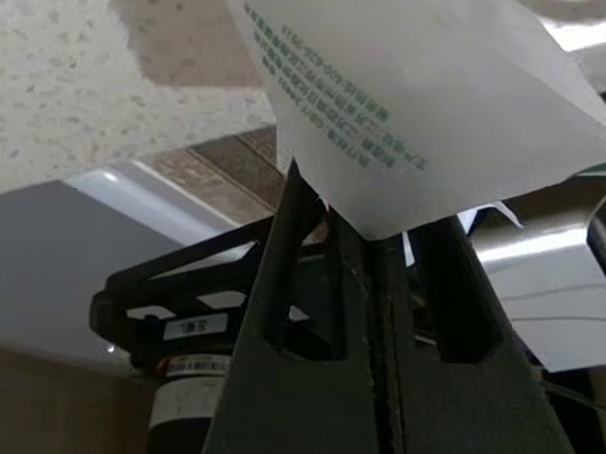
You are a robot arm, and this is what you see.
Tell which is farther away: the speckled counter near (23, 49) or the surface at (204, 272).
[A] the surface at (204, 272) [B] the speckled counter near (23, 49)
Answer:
A
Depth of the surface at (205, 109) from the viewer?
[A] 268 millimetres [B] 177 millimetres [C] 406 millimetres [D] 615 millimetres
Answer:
B
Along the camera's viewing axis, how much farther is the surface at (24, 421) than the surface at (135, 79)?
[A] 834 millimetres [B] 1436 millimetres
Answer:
B
